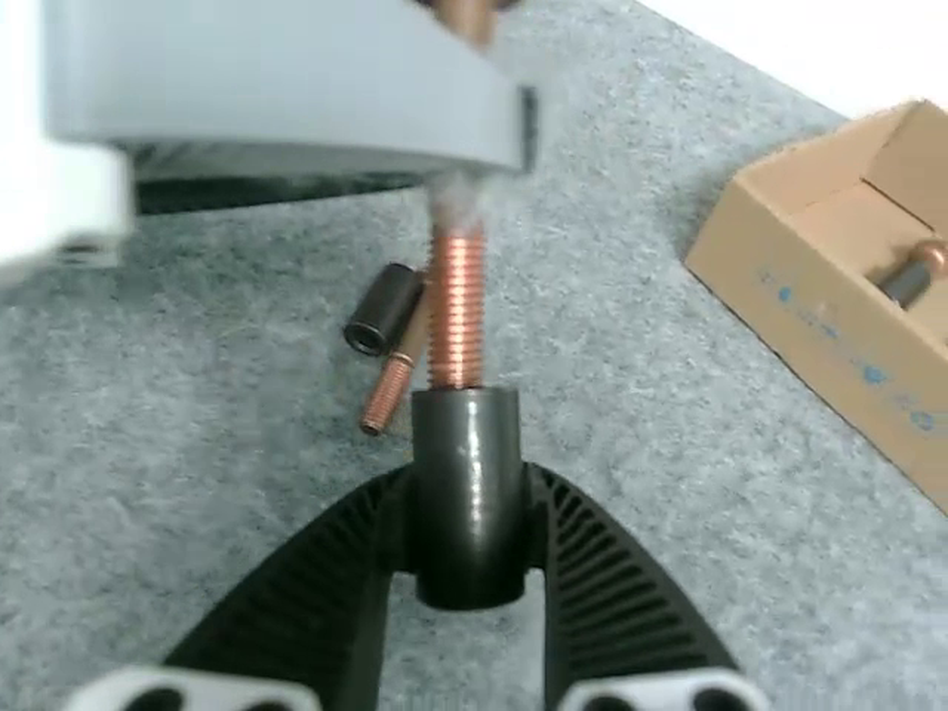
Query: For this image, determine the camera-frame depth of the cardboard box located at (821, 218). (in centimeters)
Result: 34 cm or so.
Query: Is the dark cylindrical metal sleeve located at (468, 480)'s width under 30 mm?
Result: yes
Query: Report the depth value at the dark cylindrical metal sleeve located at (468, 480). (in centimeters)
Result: Maybe 11 cm.
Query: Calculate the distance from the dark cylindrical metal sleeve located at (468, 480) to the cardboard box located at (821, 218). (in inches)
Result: The distance is about 12 in.
